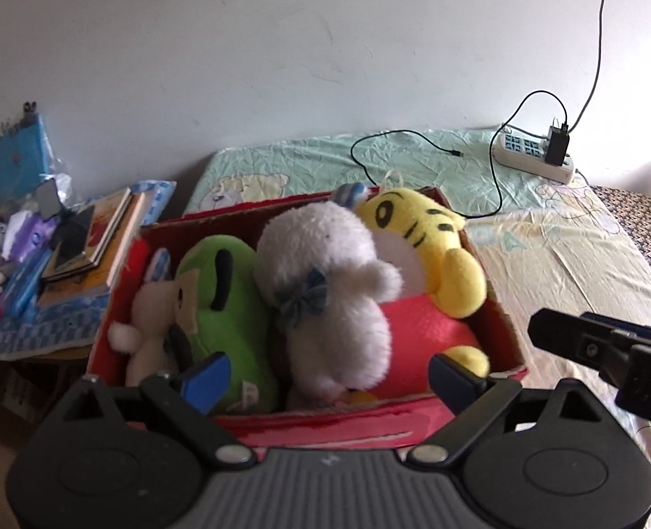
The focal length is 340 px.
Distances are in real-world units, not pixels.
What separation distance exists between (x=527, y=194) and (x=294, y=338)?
495 mm

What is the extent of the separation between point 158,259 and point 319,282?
18.8 centimetres

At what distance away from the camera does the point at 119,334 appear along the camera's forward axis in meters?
0.21

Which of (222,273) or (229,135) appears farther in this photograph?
(229,135)

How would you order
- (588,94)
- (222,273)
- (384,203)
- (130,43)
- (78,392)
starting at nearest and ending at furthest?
(78,392) → (222,273) → (384,203) → (130,43) → (588,94)

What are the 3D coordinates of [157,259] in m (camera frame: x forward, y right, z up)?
(0.289, -0.159, 0.006)

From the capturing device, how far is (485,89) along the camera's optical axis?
0.59 m

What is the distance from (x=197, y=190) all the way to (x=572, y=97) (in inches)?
34.31

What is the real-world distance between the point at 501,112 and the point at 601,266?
1.423 feet

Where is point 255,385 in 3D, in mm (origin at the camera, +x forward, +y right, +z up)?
(185, -42, -71)

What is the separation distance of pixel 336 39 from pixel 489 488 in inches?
26.23

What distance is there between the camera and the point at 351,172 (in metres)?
0.56

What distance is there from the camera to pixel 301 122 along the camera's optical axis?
648 mm

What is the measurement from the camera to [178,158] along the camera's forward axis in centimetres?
67.7

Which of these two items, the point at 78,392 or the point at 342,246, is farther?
the point at 342,246

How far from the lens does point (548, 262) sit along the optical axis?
38.1 centimetres

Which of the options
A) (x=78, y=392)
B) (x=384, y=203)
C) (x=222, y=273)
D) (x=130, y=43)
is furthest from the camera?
(x=130, y=43)

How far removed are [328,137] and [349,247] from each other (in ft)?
1.77

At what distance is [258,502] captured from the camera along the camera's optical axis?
0.147 ft

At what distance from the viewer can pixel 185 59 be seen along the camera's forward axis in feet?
1.72

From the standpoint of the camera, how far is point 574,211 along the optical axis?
0.45m

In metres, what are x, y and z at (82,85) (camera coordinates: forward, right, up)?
(0.507, -0.534, 0.396)

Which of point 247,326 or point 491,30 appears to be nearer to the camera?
point 247,326
